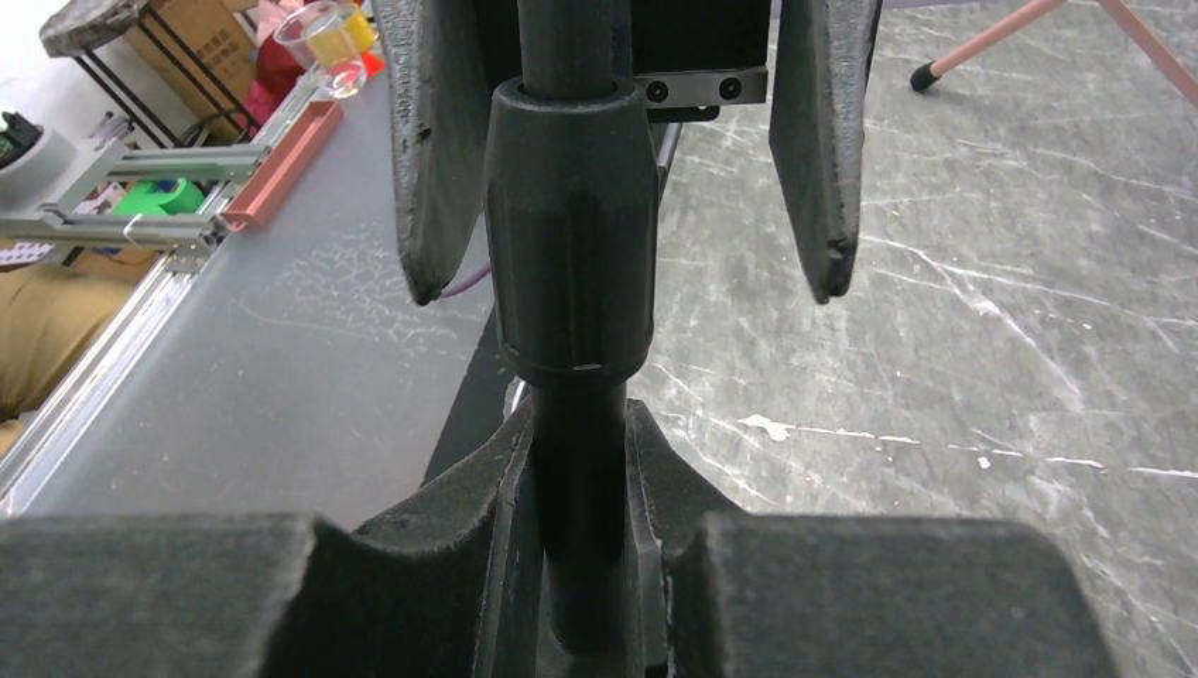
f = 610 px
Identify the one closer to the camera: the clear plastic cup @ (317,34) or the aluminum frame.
aluminum frame

